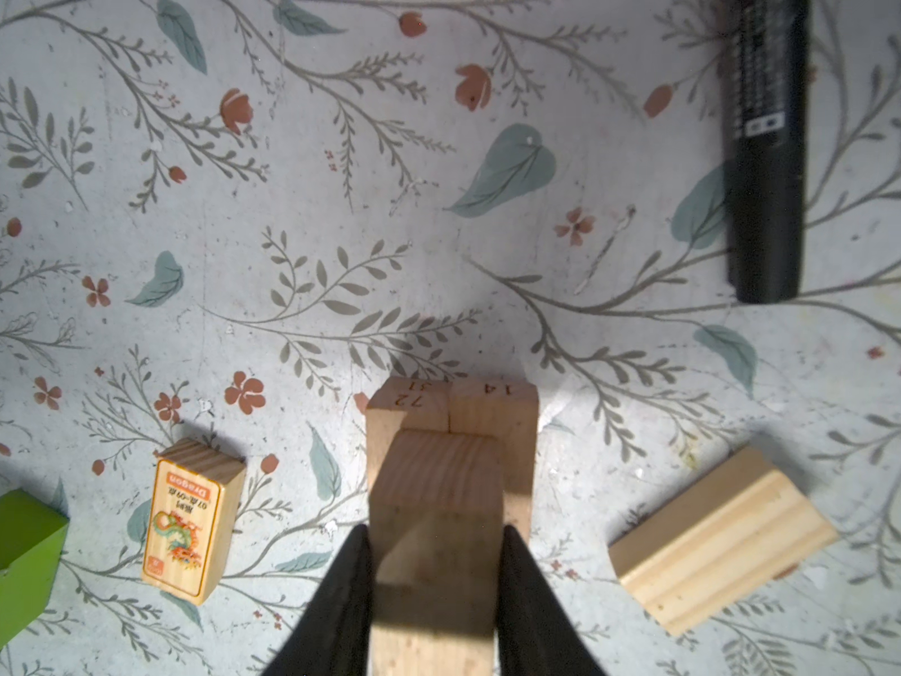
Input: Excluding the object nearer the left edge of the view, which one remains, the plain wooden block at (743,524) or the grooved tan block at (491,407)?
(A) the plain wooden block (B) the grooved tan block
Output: A
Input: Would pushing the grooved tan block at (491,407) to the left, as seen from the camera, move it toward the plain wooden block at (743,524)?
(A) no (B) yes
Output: A
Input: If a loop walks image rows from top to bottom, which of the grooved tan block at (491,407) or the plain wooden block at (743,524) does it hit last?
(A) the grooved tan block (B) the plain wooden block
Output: B
